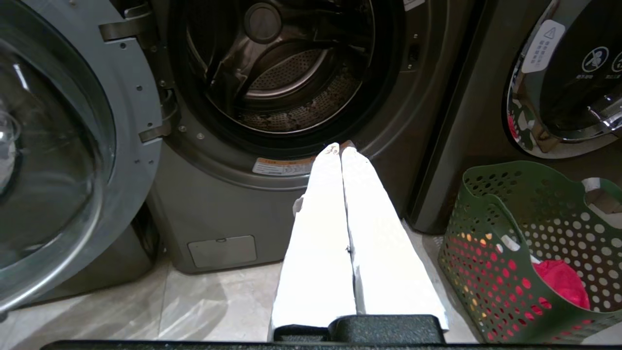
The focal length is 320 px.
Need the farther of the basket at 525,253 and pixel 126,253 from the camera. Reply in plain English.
Given the basket at 525,253 and pixel 126,253, the farther one from the lens is pixel 126,253.

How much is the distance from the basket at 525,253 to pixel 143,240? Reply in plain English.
The straight-line distance between the basket at 525,253 and pixel 143,240 is 83.7 centimetres.

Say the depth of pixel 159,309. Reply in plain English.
The scene depth at pixel 159,309 is 77.9 centimetres.

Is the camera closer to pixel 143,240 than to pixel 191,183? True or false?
false

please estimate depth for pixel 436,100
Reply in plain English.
In camera coordinates, pixel 436,100 has a depth of 69.1 centimetres.

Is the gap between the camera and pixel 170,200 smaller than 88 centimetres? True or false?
true

